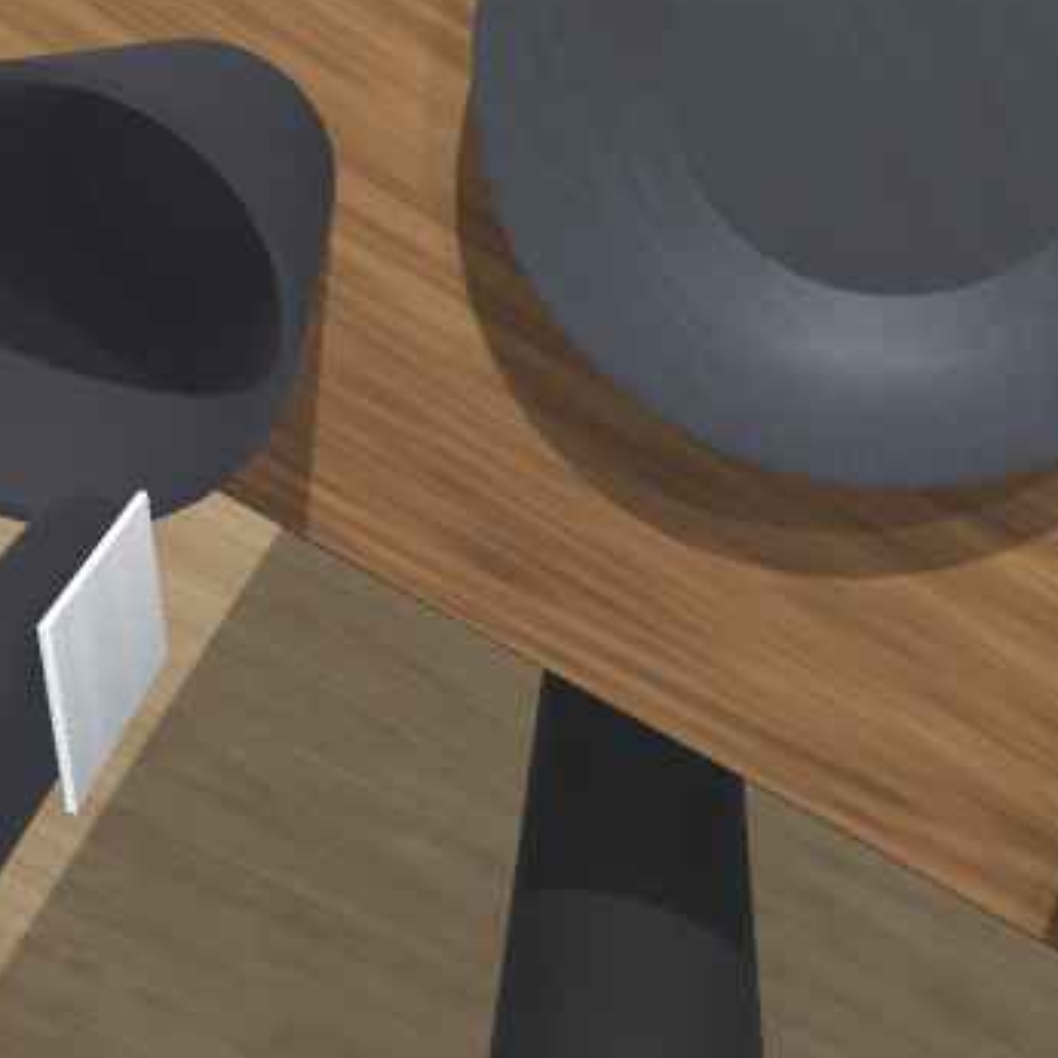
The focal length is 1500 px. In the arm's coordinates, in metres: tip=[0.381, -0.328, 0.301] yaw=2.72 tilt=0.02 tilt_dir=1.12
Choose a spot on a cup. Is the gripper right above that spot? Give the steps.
Cup: pixel (72, 271)
Where the gripper would land: (697, 41)
Gap right in the picture ≈ -0.137 m
Gap up in the picture ≈ -0.048 m
Picture right, in the arm's axes = (cos(yaw), sin(yaw)) = (cos(2.72), sin(2.72)) = (-0.912, 0.409)
Picture up, in the arm's axes = (-sin(yaw), cos(yaw)) = (-0.409, -0.912)
Move = gap right · picture right + gap up · picture up = -0.137 · (-0.912, 0.409) + (-0.048) · (-0.409, -0.912) = (0.145, -0.012) m
New position = tip + move = (0.381, -0.328) + (0.145, -0.012) = (0.526, -0.340) m
Length of the move = √(0.145² + (-0.012)²) = 0.145 m
Lined up (within 0.02 m)? 0.145 ≥ 0.02, so no
